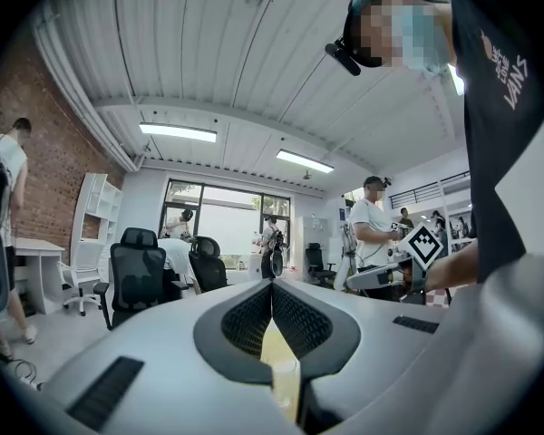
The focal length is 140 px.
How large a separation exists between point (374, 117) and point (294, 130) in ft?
4.510

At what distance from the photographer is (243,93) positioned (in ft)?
4.794

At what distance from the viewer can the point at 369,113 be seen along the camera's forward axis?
61.42 inches

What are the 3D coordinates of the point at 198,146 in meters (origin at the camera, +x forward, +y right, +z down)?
(2.516, -1.578, -1.522)

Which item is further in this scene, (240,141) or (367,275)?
(240,141)

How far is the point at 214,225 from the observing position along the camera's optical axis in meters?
3.478

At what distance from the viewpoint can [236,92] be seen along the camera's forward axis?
143.7 cm

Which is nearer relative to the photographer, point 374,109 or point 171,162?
point 374,109

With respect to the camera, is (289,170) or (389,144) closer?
(389,144)

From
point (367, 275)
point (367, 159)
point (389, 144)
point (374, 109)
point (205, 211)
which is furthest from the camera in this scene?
point (205, 211)

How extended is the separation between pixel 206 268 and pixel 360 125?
295.6 cm

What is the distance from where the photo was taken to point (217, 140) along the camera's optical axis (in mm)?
2375

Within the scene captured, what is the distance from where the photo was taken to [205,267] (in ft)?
3.238

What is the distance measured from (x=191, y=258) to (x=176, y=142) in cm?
267.2

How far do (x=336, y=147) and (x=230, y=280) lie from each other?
371.9cm

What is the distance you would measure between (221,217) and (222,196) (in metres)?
0.624

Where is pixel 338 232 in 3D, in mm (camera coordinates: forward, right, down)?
(4974, 2563, 583)

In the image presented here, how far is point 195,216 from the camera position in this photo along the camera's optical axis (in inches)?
129.75

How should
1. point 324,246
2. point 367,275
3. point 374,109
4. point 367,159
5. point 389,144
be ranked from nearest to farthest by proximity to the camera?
point 367,275
point 374,109
point 389,144
point 367,159
point 324,246

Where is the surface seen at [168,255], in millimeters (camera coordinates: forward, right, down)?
(1312, -1177, 434)

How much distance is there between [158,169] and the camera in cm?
285.8

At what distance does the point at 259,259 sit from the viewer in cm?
310.6

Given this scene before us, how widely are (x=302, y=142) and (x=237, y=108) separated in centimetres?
119.8
